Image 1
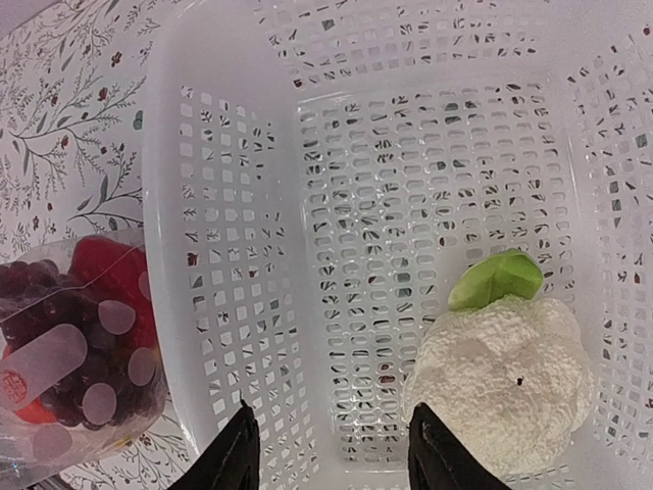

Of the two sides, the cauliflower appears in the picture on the right.
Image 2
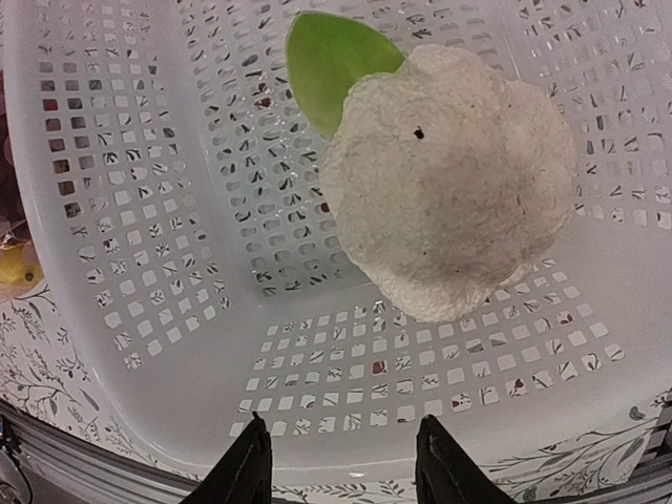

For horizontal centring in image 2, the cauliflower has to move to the left.
